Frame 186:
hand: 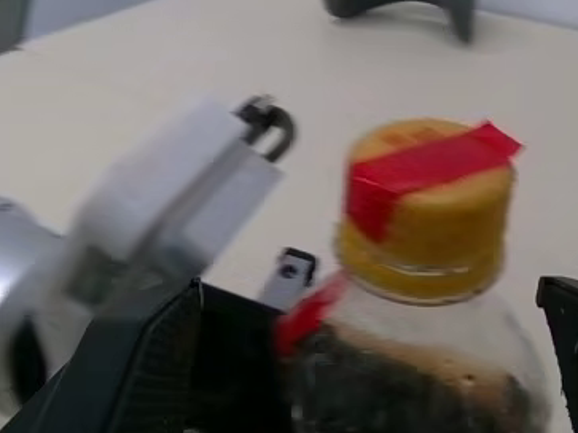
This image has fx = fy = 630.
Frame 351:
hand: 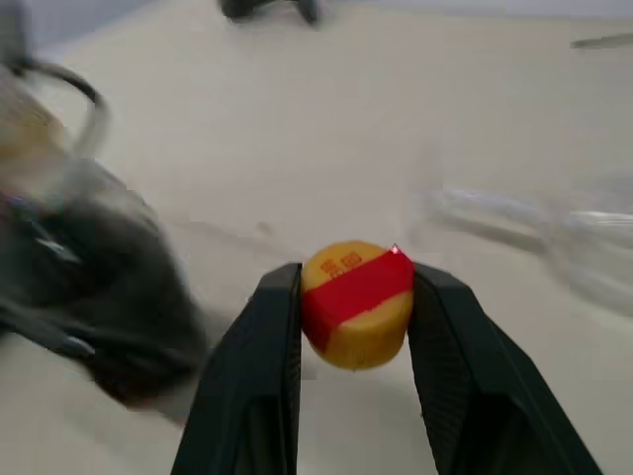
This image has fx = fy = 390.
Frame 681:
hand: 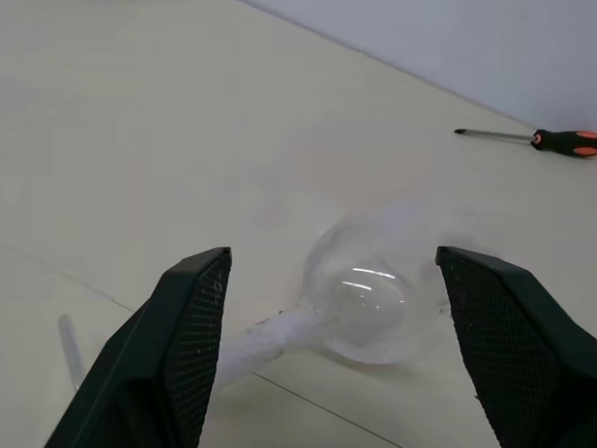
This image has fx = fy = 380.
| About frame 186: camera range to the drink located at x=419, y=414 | 0.115 m |
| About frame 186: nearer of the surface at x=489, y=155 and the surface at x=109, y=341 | the surface at x=109, y=341 |
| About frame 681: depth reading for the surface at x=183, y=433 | 0.064 m |
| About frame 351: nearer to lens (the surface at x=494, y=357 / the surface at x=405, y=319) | the surface at x=494, y=357 |
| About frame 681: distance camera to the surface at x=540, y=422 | 0.062 m |
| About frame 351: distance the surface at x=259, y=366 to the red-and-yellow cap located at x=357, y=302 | 0.029 m |
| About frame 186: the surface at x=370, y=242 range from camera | 0.104 m |
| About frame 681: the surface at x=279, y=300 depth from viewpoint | 0.201 m |
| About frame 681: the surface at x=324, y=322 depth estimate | 0.199 m |
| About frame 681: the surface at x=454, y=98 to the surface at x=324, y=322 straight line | 0.384 m |
